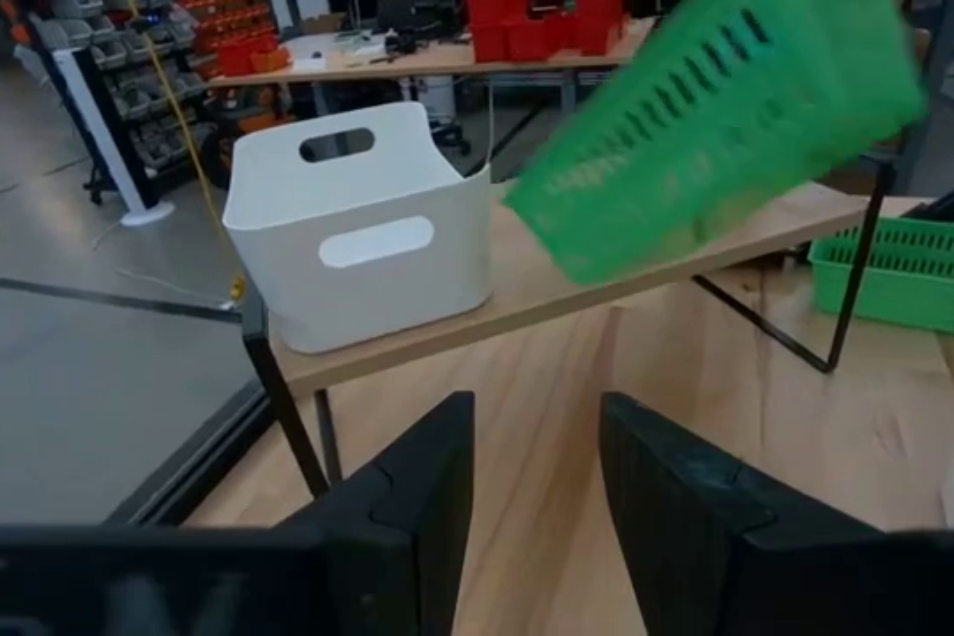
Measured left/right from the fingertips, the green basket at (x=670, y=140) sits 63 mm right.
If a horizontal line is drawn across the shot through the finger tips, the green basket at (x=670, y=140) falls above it.
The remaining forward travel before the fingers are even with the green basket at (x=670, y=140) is 155 mm.
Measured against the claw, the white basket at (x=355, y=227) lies left.
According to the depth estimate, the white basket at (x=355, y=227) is 271 mm from the camera.
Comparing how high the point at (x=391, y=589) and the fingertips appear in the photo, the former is lower.
